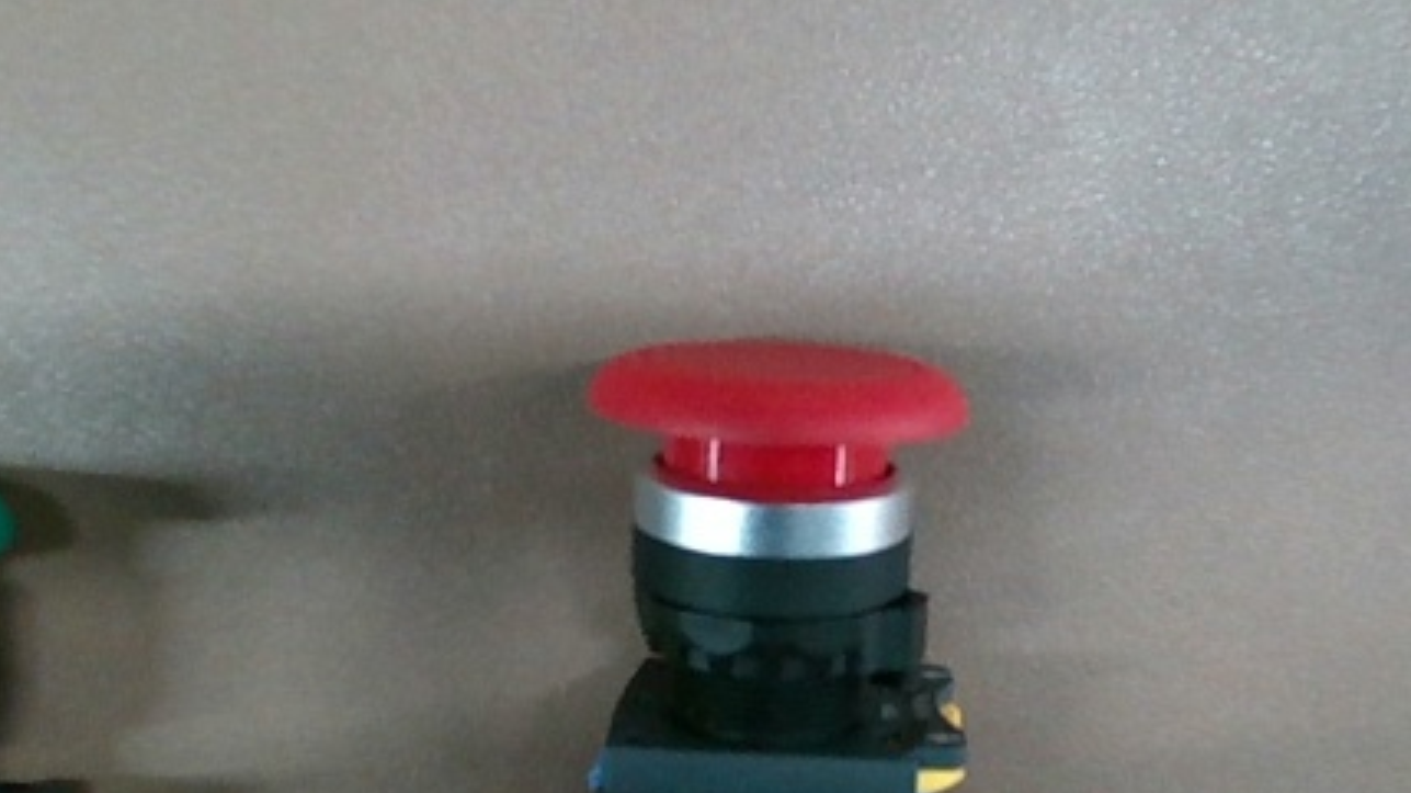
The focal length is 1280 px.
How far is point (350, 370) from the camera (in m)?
0.152
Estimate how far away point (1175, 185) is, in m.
0.150
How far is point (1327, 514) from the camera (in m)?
0.155
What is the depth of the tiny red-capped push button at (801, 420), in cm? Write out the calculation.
Physical size ≈ 3.8 cm
Edge pixels: (595, 410), (957, 429)
Size in the image = √((957 − 595)² + (429 − 410)²) = 362 px
Depth = focal length × physical size / size in the image = 1280 × 3.8 / 362 = 13.4 cm
